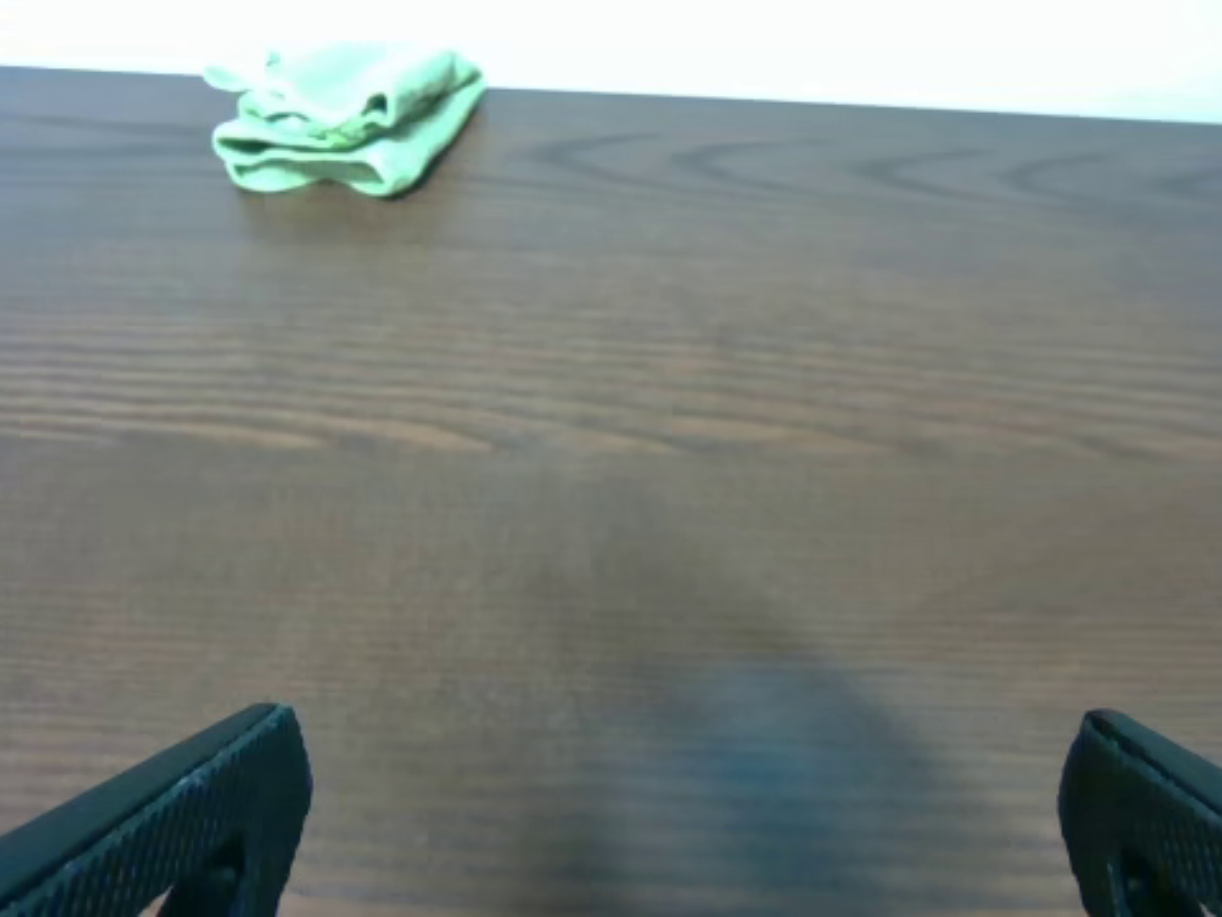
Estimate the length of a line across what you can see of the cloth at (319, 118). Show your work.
Real size: about 12.4 cm
Endpoints: (238, 118), (467, 118)
Apparent size = 467 - 238 = 229 px
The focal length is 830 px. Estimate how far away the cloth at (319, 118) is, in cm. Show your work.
Distance = focal length * real size / apparent size = 830 * 12.4 / 229 = 44.9 cm
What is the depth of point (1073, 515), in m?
0.314
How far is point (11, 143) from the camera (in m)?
0.466
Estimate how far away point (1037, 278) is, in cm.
43.1
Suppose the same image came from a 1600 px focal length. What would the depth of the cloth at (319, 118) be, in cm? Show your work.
Distance = focal length * real size / apparent size = 1600 * 12.4 / 229 = 86.6 cm
